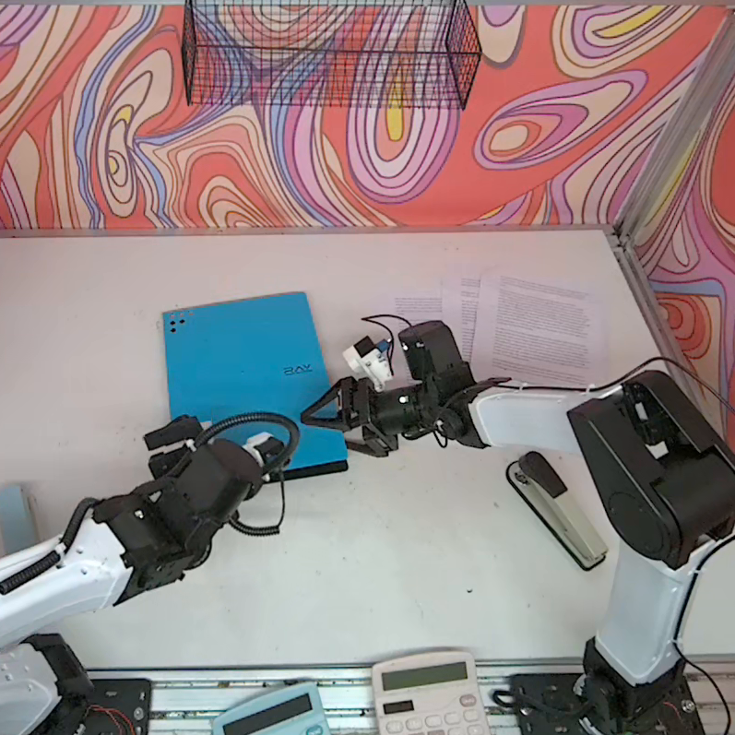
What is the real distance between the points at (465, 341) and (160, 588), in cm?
65.4
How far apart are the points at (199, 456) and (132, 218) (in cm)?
71.0
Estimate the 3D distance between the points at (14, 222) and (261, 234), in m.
0.460
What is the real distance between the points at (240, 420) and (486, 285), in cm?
66.8
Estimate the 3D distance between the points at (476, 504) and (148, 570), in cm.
50.1
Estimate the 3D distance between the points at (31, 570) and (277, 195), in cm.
84.2
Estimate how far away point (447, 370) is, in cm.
80.0
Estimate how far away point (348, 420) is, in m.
0.837
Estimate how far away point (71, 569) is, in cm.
53.2
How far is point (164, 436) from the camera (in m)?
0.768
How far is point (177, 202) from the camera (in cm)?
122.7
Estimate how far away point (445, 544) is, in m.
0.877
